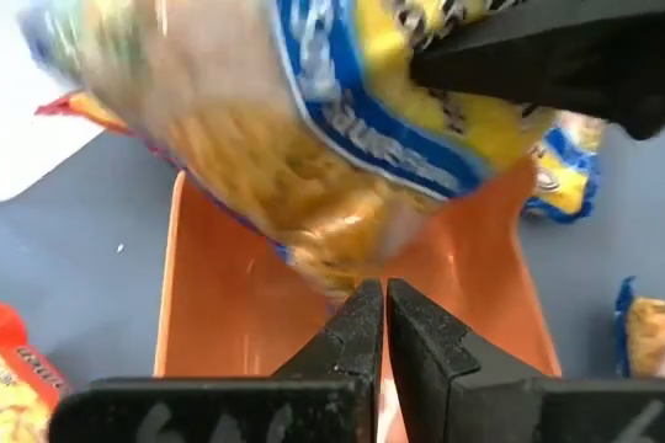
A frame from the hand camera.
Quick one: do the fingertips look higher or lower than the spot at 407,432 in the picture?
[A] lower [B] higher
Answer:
[B]
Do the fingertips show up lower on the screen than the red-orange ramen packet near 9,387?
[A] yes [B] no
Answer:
[B]
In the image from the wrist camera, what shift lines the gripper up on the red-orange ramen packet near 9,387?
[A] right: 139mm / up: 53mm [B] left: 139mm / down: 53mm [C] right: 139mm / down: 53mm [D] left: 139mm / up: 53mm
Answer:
[B]
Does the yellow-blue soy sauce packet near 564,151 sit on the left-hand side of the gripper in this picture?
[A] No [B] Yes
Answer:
[A]
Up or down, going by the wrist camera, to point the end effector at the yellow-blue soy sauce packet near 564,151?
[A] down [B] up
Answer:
[B]
